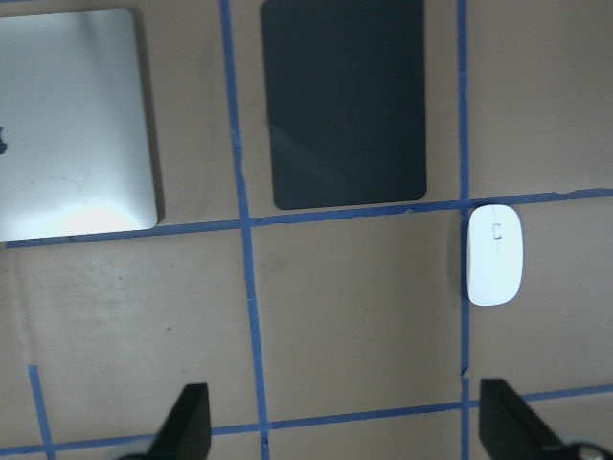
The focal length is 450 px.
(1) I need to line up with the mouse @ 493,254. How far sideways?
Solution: right by 19.0 centimetres
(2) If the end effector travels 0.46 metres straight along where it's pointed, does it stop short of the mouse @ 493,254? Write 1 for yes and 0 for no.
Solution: 0
